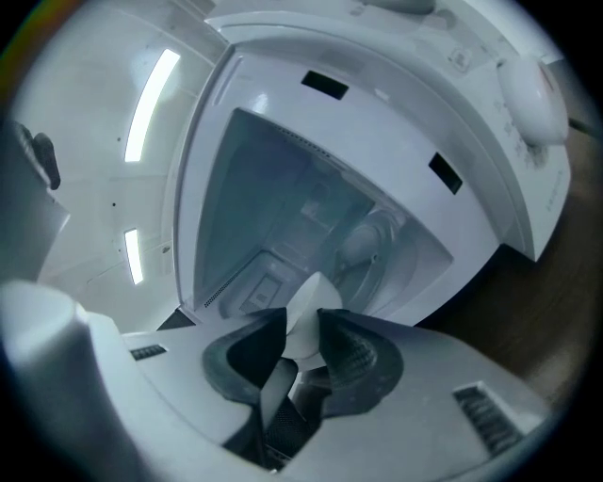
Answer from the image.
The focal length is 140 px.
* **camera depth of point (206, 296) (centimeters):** 20.9
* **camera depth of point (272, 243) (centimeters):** 41.8
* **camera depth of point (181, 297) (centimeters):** 18.0
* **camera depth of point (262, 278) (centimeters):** 36.1
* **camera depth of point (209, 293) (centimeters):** 21.7
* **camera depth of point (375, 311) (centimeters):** 11.6
